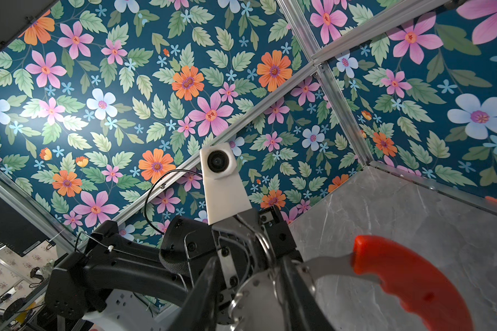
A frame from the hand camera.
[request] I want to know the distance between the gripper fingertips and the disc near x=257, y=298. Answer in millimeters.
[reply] About 15 millimeters.
